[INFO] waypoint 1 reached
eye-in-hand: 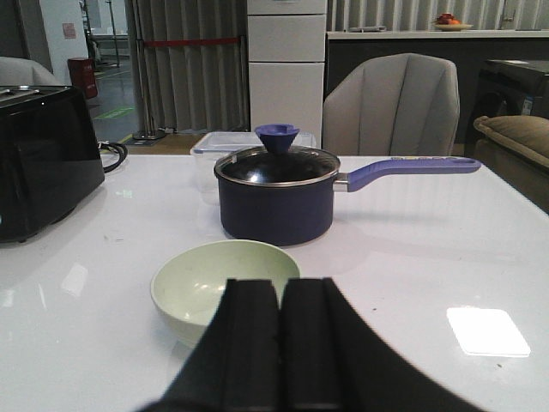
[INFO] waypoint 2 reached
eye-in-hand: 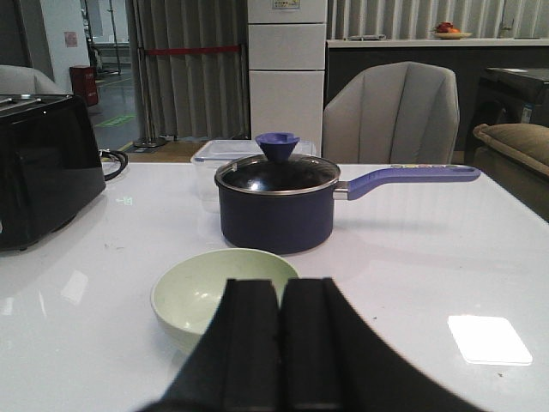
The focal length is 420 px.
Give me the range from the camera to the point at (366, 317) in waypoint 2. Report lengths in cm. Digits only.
42.8
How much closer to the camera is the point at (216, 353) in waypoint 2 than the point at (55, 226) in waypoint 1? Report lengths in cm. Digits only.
52.3
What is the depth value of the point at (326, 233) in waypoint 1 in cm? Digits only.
58.1
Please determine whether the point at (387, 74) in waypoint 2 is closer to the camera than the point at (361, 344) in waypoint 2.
No.
